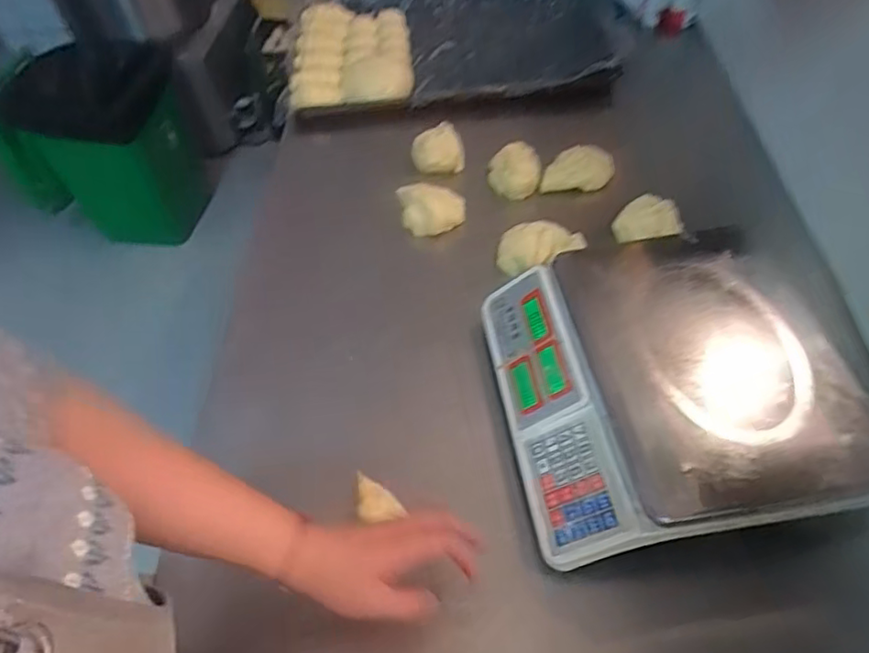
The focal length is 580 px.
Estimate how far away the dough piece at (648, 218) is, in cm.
86.9
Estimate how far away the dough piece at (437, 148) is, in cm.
118.6
